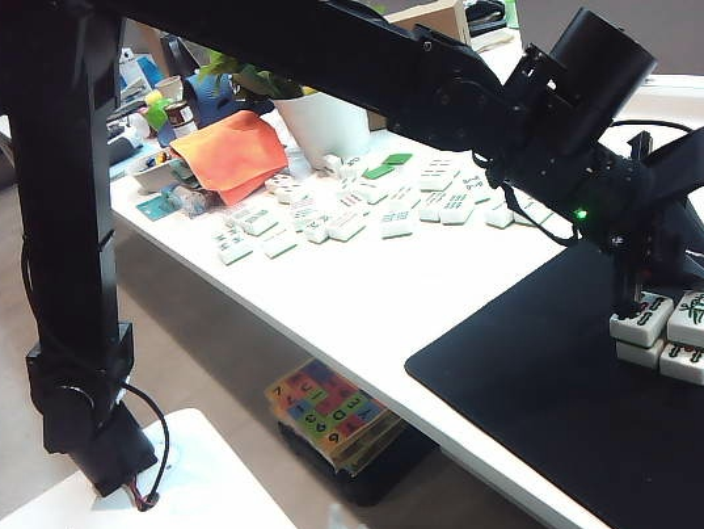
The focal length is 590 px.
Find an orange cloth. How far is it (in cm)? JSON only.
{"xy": [236, 151], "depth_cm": 101.4}
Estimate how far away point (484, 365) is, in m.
0.539
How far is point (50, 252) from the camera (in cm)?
43.2
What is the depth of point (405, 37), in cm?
36.6
